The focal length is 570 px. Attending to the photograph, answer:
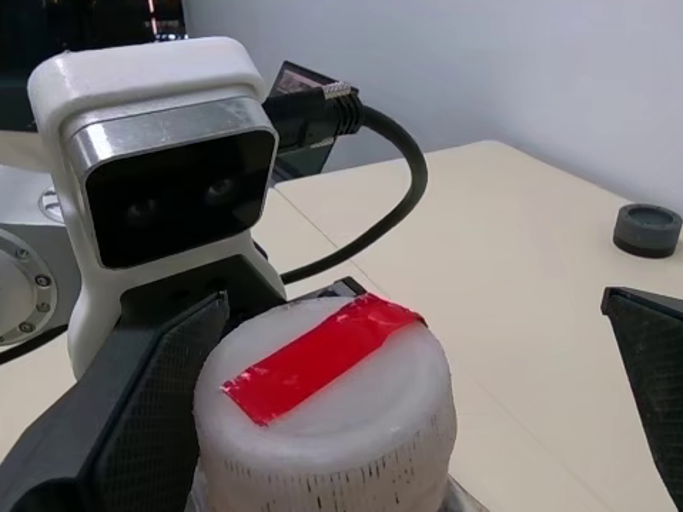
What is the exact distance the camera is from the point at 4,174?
0.205 meters

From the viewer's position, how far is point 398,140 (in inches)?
6.58

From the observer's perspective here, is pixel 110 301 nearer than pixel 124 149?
No

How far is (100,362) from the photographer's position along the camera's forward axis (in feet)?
0.235

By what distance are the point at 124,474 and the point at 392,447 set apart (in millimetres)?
34

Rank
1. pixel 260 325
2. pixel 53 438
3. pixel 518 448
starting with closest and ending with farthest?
pixel 53 438
pixel 260 325
pixel 518 448

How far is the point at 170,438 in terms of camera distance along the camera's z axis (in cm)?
7.4

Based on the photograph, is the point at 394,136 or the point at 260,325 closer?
the point at 260,325

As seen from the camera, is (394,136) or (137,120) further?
(394,136)

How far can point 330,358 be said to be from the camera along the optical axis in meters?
0.088

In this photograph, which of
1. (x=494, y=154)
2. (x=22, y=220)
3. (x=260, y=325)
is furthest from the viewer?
(x=494, y=154)

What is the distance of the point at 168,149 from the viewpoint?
0.105 m

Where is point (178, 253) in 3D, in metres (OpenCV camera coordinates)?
(-0.039, -0.001, 0.135)

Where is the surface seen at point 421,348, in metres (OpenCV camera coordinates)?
(0.013, 0.015, 0.090)

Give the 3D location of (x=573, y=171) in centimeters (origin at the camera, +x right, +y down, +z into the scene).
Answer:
(30.8, -11.1, 72.4)

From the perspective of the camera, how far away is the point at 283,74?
3.009 feet

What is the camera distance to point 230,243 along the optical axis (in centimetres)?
14.3

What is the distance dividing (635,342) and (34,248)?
0.183 meters

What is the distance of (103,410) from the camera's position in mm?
64

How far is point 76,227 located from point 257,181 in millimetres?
40

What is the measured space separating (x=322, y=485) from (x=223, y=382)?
2.2cm

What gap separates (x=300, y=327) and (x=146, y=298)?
66 mm
